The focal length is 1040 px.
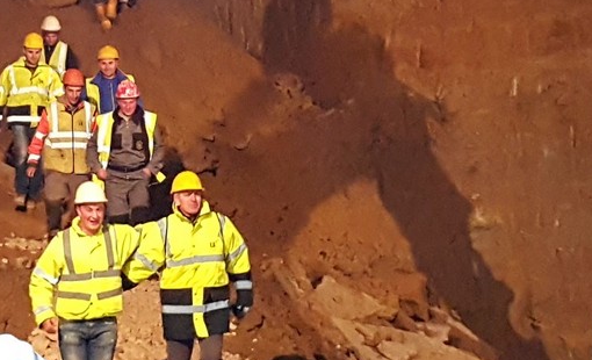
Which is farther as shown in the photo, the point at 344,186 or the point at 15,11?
the point at 15,11

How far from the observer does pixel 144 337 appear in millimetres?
9398

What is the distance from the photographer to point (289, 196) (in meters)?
11.8

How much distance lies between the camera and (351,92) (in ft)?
40.5

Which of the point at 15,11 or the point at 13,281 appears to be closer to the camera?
the point at 13,281

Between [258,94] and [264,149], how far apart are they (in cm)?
107

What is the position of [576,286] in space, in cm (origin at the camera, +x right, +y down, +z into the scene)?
(289, 109, 1088)

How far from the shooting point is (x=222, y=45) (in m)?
14.0

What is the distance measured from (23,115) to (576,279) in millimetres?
6056

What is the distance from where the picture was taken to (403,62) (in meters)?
12.0

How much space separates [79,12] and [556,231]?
23.9 feet

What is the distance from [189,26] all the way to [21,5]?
7.72ft

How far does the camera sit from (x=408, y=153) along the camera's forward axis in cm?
1165

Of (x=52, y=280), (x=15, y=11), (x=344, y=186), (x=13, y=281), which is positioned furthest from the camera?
(x=15, y=11)

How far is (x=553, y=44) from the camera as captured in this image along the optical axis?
452 inches

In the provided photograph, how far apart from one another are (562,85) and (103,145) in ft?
16.5

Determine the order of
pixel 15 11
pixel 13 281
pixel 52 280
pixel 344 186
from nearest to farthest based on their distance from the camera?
1. pixel 52 280
2. pixel 13 281
3. pixel 344 186
4. pixel 15 11

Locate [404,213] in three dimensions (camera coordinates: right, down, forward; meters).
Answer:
(1.18, 0.36, 11.40)

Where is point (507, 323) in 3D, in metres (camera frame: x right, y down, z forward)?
(2.17, 1.47, 10.77)

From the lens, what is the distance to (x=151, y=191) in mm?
11908

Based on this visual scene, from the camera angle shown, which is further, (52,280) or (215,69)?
(215,69)

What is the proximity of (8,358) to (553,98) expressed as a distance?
10.0 metres

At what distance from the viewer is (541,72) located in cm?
1148
